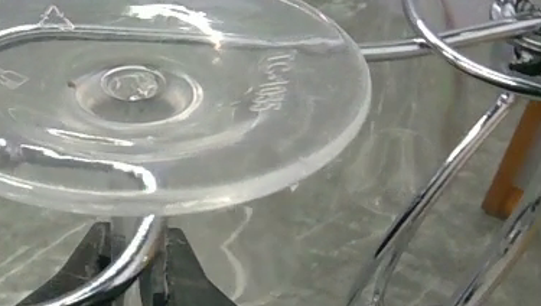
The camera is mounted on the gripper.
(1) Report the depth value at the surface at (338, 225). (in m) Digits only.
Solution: 0.480
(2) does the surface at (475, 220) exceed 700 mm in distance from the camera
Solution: no
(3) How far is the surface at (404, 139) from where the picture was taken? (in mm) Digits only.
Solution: 536
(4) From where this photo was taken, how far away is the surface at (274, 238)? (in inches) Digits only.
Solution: 18.6
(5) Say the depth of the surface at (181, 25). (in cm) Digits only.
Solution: 12.1
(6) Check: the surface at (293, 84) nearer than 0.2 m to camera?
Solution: yes
